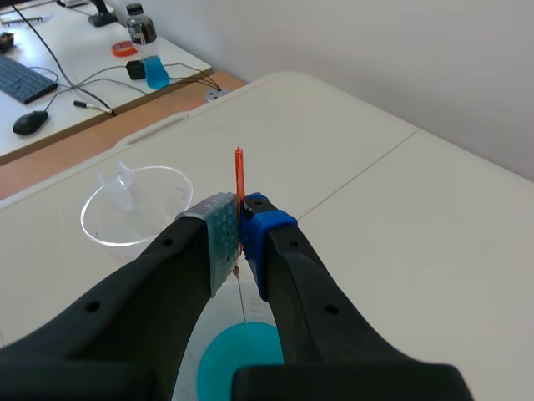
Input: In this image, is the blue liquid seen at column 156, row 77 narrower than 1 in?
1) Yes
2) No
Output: 2) No
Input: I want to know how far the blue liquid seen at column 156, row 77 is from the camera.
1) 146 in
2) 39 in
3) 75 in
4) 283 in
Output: 2) 39 in
